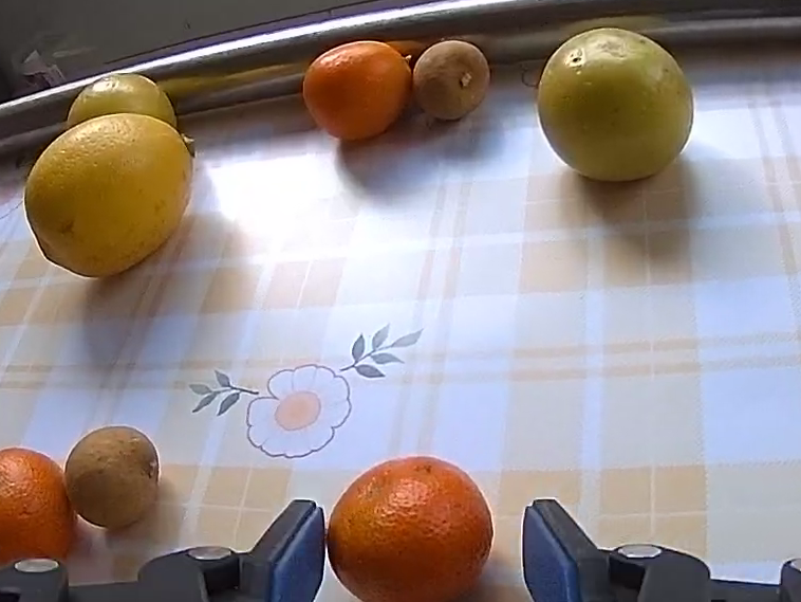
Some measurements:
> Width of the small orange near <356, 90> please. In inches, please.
1.5 in
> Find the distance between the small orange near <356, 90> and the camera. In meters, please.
0.267 m
